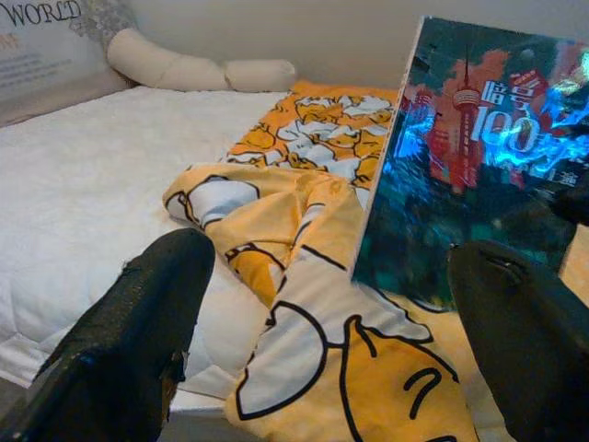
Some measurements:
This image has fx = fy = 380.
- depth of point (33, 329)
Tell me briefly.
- From where the picture was taken, point (33, 329) is about 49.9 centimeters away.
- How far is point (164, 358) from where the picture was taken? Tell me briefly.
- From the viewpoint of this photo, point (164, 358) is 7.1 centimeters away.
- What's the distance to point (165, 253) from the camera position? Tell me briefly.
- The distance from the camera to point (165, 253) is 8.2 centimeters.
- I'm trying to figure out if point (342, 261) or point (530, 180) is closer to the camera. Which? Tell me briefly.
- Checking point (342, 261) against point (530, 180), the one with less depth is point (530, 180).
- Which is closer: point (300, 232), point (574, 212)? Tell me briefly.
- Between point (574, 212) and point (300, 232), the nearer to the camera turns out to be point (574, 212).
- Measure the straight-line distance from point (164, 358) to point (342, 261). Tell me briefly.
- In the real scene, point (164, 358) and point (342, 261) are separated by 37.4 centimeters, point to point.
